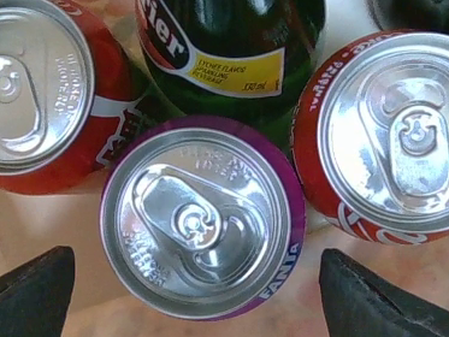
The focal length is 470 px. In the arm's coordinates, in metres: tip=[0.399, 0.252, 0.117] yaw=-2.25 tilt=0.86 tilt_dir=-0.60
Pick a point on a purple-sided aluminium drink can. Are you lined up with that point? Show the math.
Purple-sided aluminium drink can: pixel (201, 217)
Spot straight below the gripper: (195, 260)
Gap right in the image ≈ 0.004 m
Gap up in the image ≈ 0.015 m
Image right, in the arm's axes = (cos(yaw), sin(yaw)) = (cos(-2.25), sin(-2.25)) = (-0.628, -0.778)
Image up, in the arm's axes = (-sin(yaw), cos(yaw)) = (0.778, -0.628)
Move = gap right · image right + gap up · image up = 0.004 · (-0.628, -0.778) + 0.015 · (0.778, -0.628) = (0.009, -0.013) m
New position = tip + move = (0.399, 0.252) + (0.009, -0.013) = (0.408, 0.239) m
Distance to move = √(0.009² + (-0.013)²) = 0.016 m
Lined up (within 0.02 m)? 0.016 < 0.02, so yes
